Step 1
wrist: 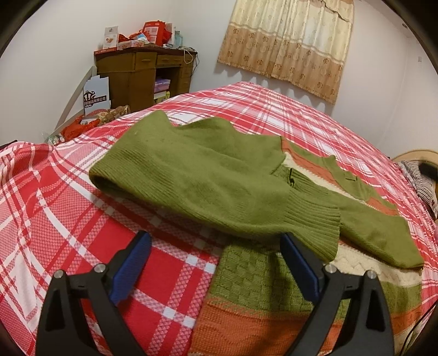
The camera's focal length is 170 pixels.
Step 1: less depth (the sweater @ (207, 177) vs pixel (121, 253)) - pixel (121, 253)
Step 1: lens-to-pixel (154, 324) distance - 6.8 centimeters
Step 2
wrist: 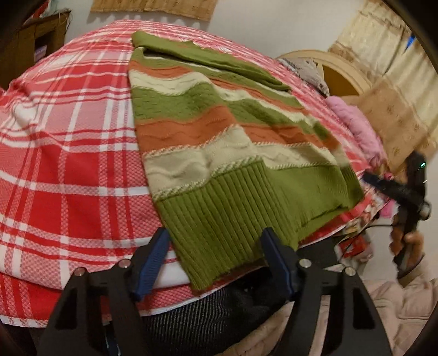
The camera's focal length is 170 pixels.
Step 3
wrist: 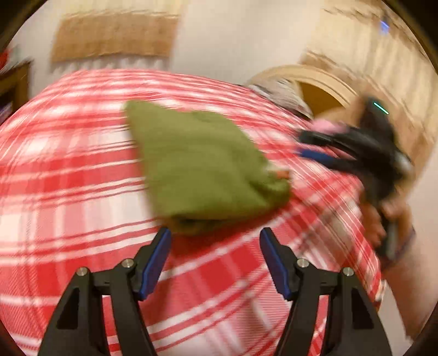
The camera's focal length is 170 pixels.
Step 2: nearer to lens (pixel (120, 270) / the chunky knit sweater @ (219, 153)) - pixel (120, 270)
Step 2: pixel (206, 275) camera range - 10.8 centimeters
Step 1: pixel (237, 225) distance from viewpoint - 10.9 centimeters
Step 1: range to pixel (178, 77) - 159.2 centimeters
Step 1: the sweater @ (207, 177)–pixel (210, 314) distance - 9.6 centimeters
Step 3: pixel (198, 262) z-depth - 15.9 centimeters
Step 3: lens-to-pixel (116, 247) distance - 13.9 centimeters
